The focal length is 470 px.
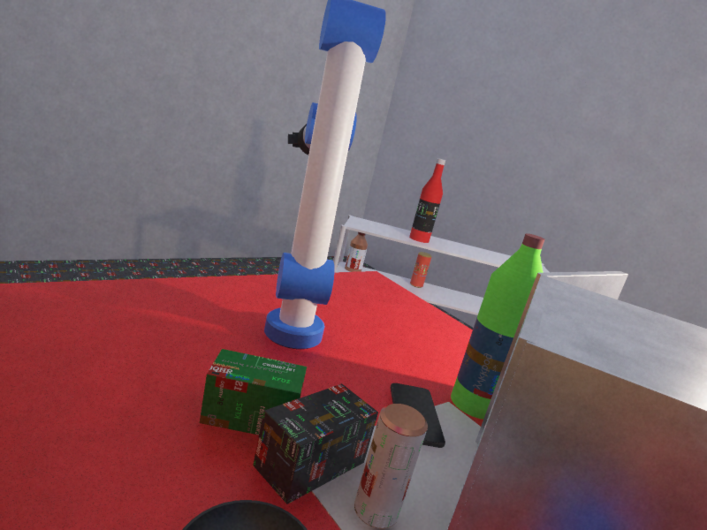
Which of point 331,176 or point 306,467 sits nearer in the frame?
point 306,467

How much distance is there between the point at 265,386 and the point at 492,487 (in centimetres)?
30.3

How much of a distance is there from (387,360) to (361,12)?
2.002 ft

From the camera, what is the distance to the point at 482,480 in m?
0.431

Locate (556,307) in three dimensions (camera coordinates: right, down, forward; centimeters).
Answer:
(21.5, 4.5, 50.1)

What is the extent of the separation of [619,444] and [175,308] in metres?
0.774

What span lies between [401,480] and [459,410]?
316 mm

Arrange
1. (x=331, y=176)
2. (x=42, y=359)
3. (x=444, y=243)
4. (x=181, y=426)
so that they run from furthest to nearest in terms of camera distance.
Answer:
(x=444, y=243) > (x=331, y=176) > (x=42, y=359) > (x=181, y=426)

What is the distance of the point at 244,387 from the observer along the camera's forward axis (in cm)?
60.9

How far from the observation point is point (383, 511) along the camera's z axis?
51.8 centimetres

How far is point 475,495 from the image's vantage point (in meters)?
0.437

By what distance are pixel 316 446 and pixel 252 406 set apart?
0.419 feet

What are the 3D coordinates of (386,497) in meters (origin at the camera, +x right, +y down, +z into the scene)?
(0.036, 0.252, 0.512)

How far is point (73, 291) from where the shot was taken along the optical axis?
2.903 feet

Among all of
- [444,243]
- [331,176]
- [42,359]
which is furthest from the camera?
[444,243]

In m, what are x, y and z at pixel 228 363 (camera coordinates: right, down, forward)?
(-0.168, 0.133, 0.637)

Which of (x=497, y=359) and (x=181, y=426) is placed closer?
(x=181, y=426)

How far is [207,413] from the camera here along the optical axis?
2.043ft

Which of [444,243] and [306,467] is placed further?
[444,243]

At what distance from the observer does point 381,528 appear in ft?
1.726

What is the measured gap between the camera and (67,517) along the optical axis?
462 millimetres

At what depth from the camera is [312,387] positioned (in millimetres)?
766

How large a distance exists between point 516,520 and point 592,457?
0.096 m
